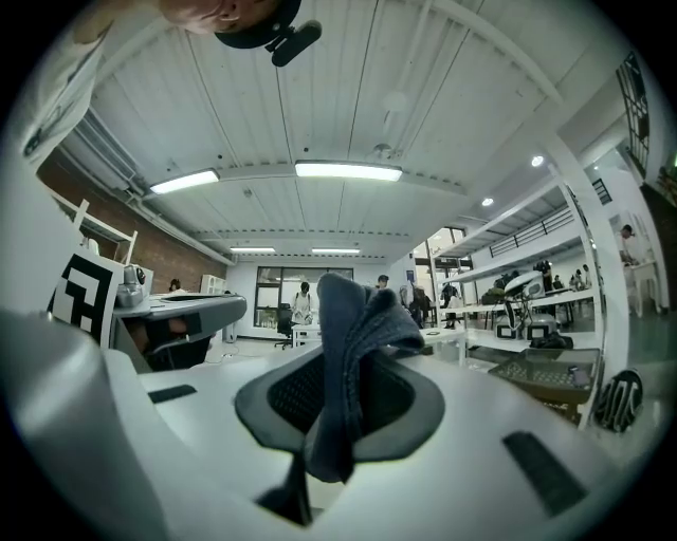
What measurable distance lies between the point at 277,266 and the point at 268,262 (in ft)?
1.242

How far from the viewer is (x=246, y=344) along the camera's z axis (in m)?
3.867

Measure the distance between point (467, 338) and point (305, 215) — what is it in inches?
133.18

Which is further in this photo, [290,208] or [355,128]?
[290,208]

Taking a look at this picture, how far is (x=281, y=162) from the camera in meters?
1.820

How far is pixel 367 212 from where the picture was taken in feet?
10.019

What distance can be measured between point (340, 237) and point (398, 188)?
6.198 feet

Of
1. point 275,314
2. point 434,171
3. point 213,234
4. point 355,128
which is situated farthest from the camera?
point 275,314

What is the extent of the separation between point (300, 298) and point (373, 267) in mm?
3098

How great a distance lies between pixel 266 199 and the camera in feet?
8.354

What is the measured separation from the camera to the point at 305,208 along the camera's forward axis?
114.31 inches

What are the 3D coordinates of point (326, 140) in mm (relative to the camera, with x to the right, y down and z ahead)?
(-195, -1448, 1546)

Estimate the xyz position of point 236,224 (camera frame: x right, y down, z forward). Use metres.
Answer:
(-2.520, -0.979, 3.292)

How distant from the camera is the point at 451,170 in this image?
1.853m

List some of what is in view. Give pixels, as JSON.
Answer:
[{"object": "cloth", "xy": [349, 349]}]

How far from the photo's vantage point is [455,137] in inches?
52.85

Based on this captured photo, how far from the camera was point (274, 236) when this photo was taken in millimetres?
3691

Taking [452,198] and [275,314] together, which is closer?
[452,198]
